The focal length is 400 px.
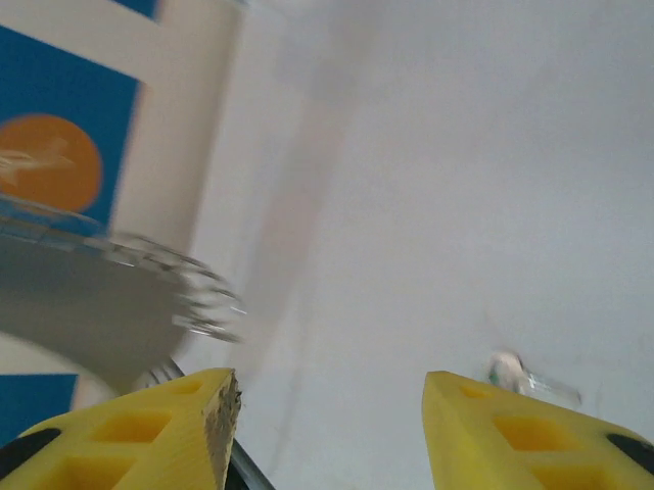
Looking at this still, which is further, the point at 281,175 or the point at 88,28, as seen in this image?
the point at 88,28

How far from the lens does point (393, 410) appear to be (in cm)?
30.7

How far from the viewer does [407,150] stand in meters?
0.345

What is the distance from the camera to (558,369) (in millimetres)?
223

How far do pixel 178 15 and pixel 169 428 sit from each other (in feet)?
2.770

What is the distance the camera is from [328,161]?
434 millimetres

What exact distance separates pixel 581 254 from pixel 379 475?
216mm

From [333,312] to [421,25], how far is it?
0.903 ft

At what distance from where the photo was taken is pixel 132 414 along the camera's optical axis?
7.1 cm

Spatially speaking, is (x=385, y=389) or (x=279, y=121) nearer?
(x=385, y=389)

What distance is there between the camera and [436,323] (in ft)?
0.954

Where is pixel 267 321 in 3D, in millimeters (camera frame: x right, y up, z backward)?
(-68, -90, -476)

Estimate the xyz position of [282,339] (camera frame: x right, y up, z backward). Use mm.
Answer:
(-47, -104, -444)

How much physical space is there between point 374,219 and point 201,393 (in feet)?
0.978

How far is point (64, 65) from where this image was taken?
645 millimetres

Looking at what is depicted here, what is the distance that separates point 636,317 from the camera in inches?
7.83

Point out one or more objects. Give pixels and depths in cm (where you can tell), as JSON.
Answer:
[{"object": "blurred keyring", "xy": [195, 296]}, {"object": "key", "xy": [511, 371], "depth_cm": 24.2}]

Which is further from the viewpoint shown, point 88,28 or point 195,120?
point 195,120
